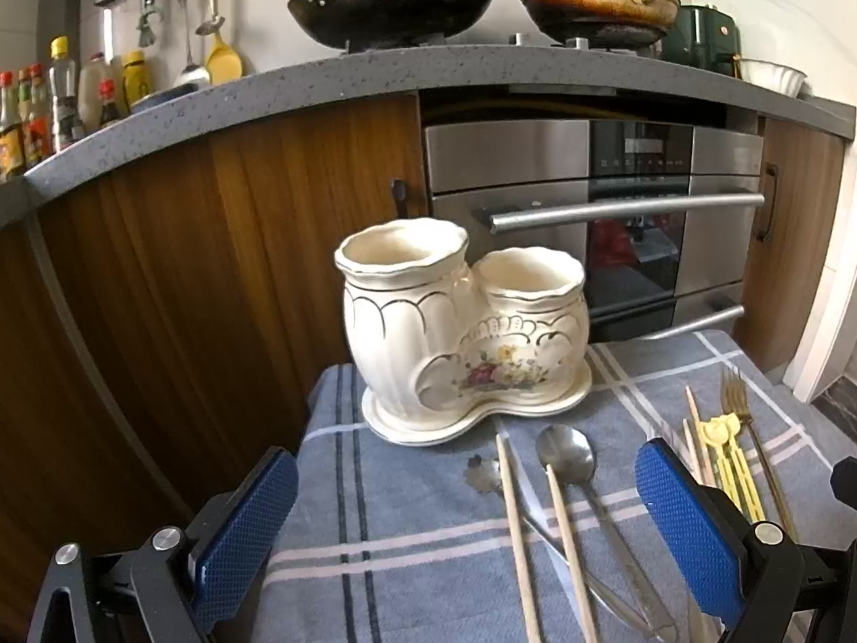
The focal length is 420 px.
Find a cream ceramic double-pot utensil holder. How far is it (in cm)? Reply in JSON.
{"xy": [459, 324], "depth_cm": 25.6}
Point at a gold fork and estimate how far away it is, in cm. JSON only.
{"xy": [738, 398], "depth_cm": 32.0}
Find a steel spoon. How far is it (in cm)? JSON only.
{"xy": [569, 460], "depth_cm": 28.3}
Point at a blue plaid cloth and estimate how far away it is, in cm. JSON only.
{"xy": [413, 561], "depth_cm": 23.0}
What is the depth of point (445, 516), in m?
0.26
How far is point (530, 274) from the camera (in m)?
0.31
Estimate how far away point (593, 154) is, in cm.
46.7
